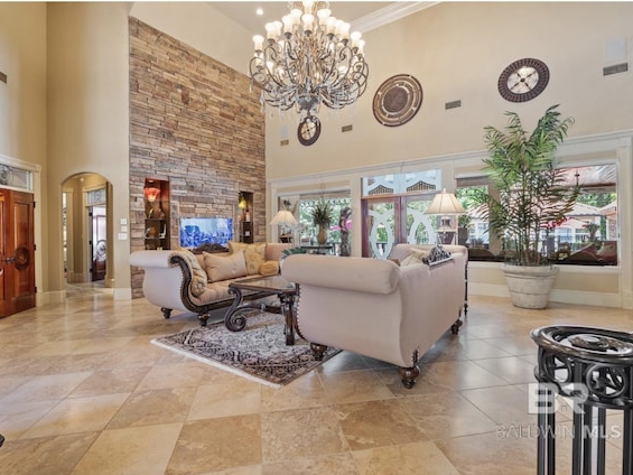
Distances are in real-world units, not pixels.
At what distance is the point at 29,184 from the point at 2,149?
0.77m

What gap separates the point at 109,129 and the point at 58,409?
16.0 feet

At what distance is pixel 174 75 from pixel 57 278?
4.25 meters

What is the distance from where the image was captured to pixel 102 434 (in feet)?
5.84

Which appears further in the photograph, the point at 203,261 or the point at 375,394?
the point at 203,261

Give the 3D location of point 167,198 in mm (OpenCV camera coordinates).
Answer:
(-2905, -754, 6128)

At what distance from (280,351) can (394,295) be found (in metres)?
1.38

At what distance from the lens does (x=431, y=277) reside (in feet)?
8.35

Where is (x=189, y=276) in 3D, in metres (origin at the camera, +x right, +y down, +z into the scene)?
(-1.49, 0.45, 3.72)

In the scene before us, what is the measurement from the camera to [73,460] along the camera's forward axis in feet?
5.16

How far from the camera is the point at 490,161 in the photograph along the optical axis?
4939 mm

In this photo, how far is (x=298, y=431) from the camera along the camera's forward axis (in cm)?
181

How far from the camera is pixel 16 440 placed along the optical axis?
1.72 m

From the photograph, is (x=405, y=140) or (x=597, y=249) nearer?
(x=597, y=249)

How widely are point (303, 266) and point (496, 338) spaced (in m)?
2.34

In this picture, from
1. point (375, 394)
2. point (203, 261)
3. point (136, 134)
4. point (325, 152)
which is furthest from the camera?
point (325, 152)

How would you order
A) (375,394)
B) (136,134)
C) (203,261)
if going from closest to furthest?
(375,394)
(203,261)
(136,134)

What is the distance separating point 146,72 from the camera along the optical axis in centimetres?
565

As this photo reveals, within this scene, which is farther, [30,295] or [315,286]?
[30,295]

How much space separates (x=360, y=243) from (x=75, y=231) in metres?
6.96

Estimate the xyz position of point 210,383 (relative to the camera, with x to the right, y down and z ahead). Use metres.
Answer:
(-0.80, 1.10, 2.37)

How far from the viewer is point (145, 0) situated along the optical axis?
5.41 m

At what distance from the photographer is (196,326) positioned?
3.82m
